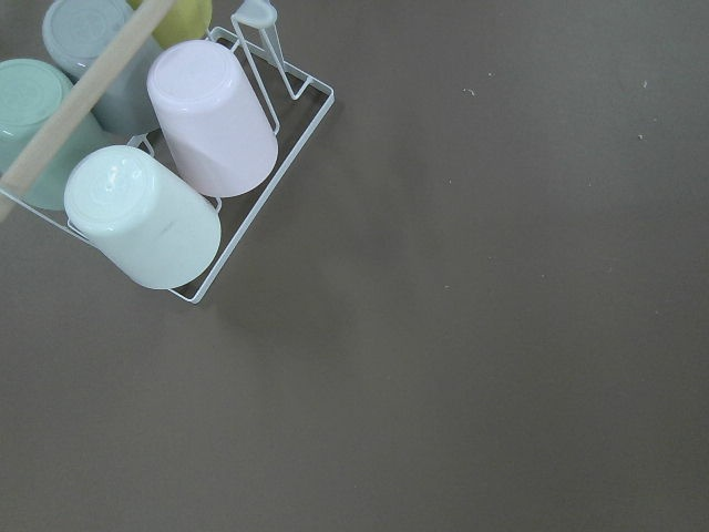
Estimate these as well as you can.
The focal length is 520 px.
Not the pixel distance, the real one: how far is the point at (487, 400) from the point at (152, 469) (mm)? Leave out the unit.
276
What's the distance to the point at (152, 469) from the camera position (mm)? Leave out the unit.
410
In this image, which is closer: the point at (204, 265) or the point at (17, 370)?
point at (204, 265)
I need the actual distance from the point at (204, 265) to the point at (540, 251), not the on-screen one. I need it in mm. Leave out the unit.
281
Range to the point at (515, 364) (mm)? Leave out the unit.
429
